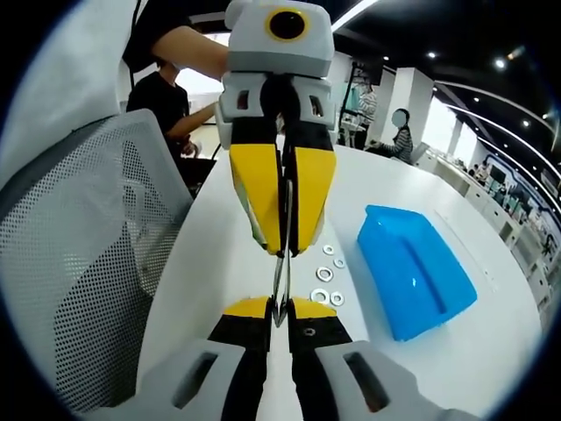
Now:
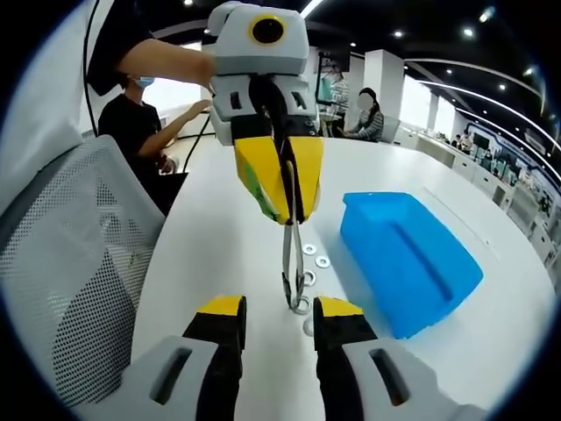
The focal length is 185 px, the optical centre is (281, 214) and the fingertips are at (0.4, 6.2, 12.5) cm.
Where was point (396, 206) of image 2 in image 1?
[409, 224]
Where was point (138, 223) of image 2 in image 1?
[166, 201]
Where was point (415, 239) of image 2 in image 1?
[422, 257]
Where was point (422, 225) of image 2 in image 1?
[430, 245]
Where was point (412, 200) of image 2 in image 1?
[424, 220]
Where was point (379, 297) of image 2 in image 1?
[385, 301]
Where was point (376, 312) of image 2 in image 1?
[381, 313]
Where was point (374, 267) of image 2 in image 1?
[385, 273]
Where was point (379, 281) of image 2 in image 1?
[386, 287]
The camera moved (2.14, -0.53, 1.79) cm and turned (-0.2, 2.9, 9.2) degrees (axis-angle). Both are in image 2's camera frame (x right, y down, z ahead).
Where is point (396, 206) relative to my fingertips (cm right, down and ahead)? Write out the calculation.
Same point in image 1: (409, 224)
Lens distortion: too large to triangulate
Estimated depth ≈ 22.6 cm
Right of the camera ≈ 16.2 cm
Down from the camera ≈ -1.1 cm
From the fingertips = (right, down, depth) - fingertips = (16.2, -1.1, 22.6) - (0.4, 6.2, 12.5) = (15.8, -7.3, 10.1) cm
If I closed now, would that point be between the fingertips? no
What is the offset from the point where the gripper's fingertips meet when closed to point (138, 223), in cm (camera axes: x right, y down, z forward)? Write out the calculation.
Same point in image 1: (166, 201)
Lens distortion: too large to triangulate
Estimated depth ≈ 19.5 cm
Right of the camera ≈ -19.3 cm
Down from the camera ≈ 1.2 cm
From the fingertips = (right, down, depth) - fingertips = (-19.3, 1.2, 19.5) - (0.4, 6.2, 12.5) = (-19.7, -5.0, 7.0) cm
If I closed now, would that point be between the fingertips? no
